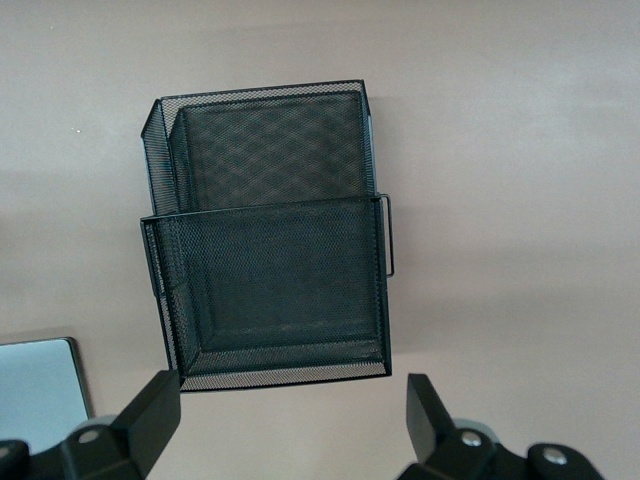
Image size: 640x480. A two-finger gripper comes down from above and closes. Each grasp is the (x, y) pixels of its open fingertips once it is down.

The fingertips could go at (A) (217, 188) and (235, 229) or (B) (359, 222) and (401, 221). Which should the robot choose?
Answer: A

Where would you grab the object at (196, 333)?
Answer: [[368, 279], [392, 277]]

